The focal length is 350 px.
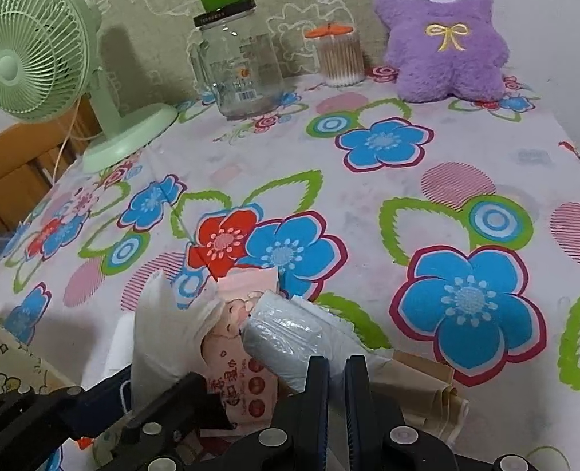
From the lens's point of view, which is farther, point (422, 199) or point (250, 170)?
point (250, 170)

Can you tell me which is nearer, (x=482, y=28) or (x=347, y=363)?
(x=347, y=363)

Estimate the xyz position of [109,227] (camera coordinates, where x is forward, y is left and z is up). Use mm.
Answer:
(315, 178, 12)

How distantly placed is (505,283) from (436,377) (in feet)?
0.238

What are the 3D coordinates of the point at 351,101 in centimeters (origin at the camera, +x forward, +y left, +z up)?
(36.6, -6.3, 14.9)

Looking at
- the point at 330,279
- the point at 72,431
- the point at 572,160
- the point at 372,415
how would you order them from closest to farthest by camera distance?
the point at 372,415 → the point at 72,431 → the point at 330,279 → the point at 572,160

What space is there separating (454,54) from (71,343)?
41.7 cm

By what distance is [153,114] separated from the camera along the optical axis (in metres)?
0.489

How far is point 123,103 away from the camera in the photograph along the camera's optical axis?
0.581 metres

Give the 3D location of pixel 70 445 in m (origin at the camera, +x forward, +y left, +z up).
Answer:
(0.155, 0.139, -0.119)

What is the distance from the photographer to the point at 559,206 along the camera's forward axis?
0.605 feet

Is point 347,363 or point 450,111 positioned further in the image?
point 450,111

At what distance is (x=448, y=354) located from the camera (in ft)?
0.462

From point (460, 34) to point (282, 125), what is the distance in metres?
0.209

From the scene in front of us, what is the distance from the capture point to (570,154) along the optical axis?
0.721 feet

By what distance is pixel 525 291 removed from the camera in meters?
0.150

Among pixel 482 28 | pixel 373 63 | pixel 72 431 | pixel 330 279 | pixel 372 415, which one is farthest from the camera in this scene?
pixel 373 63

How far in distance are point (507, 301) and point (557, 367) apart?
0.143 ft

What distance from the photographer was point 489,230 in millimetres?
186

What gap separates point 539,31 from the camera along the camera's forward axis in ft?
1.103

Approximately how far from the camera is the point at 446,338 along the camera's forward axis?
147mm

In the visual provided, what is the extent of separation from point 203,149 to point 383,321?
289mm

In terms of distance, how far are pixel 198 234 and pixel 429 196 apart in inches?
6.55
